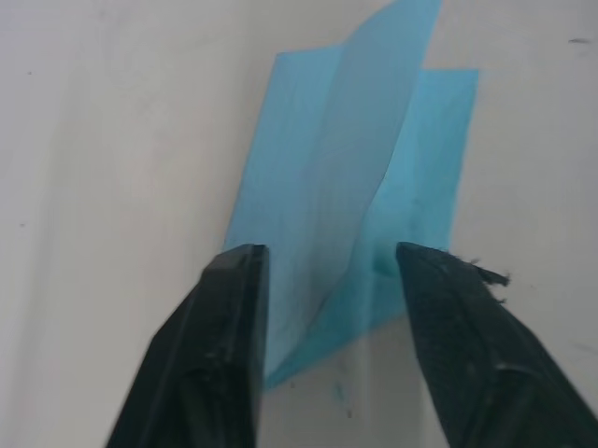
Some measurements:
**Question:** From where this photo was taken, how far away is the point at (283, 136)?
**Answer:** 5.1 in

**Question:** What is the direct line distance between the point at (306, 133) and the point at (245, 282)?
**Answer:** 2.8 in

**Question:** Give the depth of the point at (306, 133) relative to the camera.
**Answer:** 5.0 in

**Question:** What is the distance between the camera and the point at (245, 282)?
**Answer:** 2.8 in

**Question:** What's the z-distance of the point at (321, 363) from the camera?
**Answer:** 3.9 in

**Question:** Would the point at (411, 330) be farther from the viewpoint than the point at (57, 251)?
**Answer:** No

